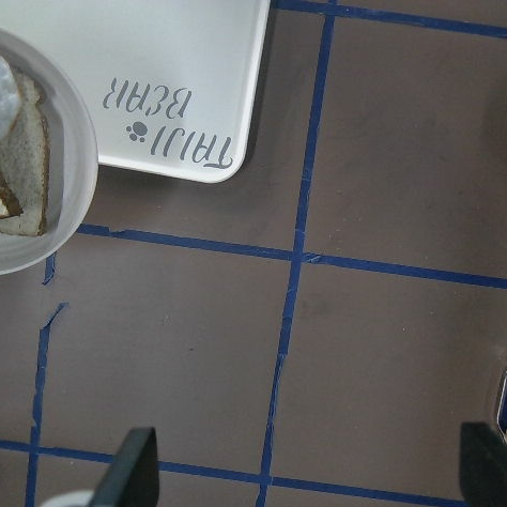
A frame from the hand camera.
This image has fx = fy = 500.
Need to align with the bread at pixel (22, 154): what's my horizontal and vertical correction, in mm? Digits only. Use signs: + is left and down. (189, -111)
What's the approach distance from the fingertips to the bread at pixel (22, 154), in mm? Digits only. 205
